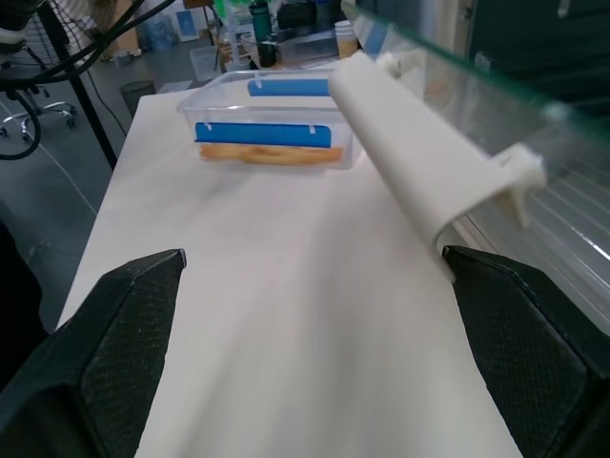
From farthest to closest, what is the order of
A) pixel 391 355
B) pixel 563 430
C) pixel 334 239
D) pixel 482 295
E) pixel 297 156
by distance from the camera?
pixel 297 156 > pixel 334 239 > pixel 391 355 > pixel 482 295 > pixel 563 430

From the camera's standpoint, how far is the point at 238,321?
0.24 m

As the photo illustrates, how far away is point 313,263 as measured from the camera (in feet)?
0.89

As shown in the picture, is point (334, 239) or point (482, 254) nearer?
point (482, 254)

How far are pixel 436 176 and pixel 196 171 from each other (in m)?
0.34

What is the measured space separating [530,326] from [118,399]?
72 mm

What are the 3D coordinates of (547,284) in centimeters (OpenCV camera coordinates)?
(4.7, 1.1, 6.9)

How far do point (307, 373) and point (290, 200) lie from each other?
0.18m

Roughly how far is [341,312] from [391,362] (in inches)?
1.71

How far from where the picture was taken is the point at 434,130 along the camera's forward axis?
0.394ft

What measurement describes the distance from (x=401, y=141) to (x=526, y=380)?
0.08 metres

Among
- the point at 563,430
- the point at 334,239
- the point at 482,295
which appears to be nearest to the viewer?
the point at 563,430

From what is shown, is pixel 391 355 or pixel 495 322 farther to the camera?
pixel 391 355

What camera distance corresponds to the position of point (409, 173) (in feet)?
0.36

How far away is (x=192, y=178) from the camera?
398mm

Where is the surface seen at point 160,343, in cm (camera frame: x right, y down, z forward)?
(-3.0, 2.5, 8.3)

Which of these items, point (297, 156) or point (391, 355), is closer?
point (391, 355)

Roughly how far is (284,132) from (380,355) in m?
0.23

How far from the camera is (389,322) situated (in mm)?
223

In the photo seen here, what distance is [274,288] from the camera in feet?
0.84

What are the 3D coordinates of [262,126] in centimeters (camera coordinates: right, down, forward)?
(-3.4, -9.7, 36.3)

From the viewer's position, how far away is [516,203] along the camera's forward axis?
10.0 cm

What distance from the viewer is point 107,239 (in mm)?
328
